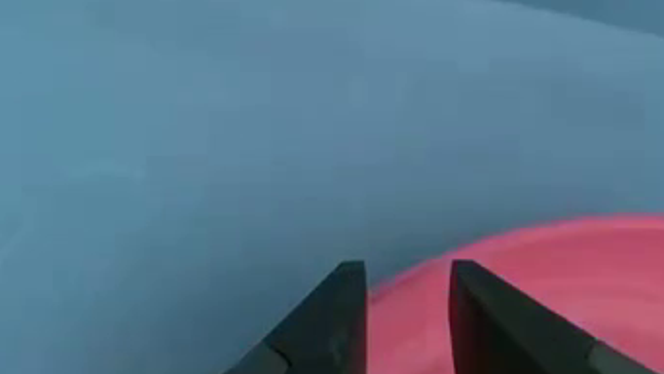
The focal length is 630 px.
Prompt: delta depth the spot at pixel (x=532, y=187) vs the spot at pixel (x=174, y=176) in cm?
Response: 2.8 centimetres.

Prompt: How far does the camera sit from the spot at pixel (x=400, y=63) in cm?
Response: 15.9 centimetres.

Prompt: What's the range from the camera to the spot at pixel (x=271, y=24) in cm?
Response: 15.0 centimetres.

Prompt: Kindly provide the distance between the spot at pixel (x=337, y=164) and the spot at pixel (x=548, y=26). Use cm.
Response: 7.1 centimetres.

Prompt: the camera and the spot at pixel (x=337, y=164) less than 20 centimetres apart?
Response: Yes.

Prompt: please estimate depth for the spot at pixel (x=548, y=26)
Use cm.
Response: 17.1 centimetres.

